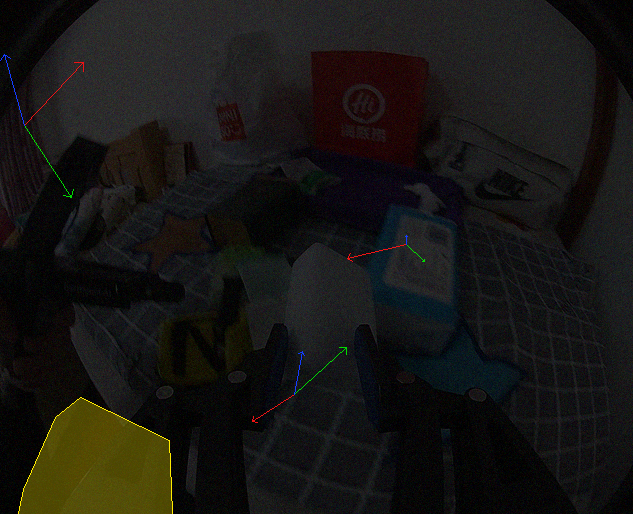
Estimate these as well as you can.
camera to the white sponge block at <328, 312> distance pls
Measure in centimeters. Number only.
13.2
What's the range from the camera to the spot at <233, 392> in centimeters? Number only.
6.7
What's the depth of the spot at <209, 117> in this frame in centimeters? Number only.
47.8
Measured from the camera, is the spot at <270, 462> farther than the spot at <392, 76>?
no
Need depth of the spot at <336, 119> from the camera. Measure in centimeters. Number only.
44.6
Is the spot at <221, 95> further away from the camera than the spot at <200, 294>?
yes
